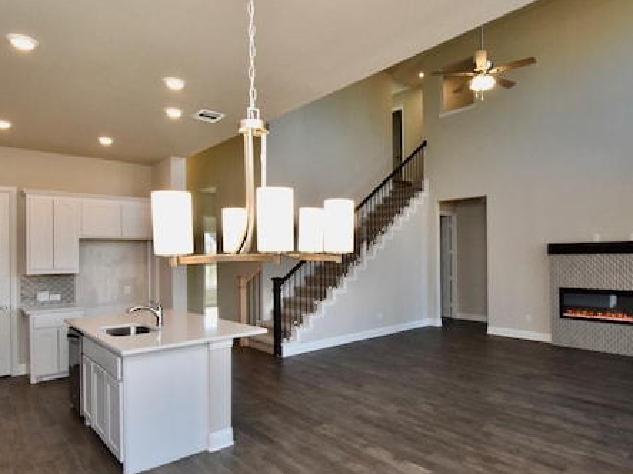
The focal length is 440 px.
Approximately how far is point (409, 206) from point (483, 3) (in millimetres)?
5889

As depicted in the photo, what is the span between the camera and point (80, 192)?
663 centimetres

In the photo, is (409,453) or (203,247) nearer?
(409,453)

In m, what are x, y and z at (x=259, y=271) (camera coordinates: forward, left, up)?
(7.60, 0.95, -0.61)

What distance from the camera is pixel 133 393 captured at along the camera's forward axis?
3.16 m

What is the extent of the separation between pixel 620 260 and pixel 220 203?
674 cm

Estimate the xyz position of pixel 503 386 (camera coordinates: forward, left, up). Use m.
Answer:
(4.59, -2.07, -1.65)

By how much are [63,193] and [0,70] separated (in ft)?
8.47

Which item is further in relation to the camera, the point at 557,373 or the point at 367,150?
the point at 367,150

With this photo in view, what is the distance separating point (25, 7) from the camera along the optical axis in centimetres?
277

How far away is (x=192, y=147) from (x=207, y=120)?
1.30 meters

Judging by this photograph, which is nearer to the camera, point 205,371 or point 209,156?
point 205,371

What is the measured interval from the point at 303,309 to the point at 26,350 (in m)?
3.70

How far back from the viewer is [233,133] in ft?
18.1

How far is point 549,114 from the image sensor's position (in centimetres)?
672

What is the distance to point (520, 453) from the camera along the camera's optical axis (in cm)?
306

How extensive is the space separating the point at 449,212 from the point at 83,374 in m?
7.08

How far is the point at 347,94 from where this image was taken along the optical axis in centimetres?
893

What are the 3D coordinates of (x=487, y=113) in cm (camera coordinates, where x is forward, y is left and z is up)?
(753, -307, 220)

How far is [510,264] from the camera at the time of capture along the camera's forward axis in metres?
7.21

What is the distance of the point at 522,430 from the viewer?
11.3 feet

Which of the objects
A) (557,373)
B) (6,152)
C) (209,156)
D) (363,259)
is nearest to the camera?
(557,373)

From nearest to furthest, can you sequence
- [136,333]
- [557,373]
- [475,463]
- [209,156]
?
[475,463] → [136,333] → [557,373] → [209,156]
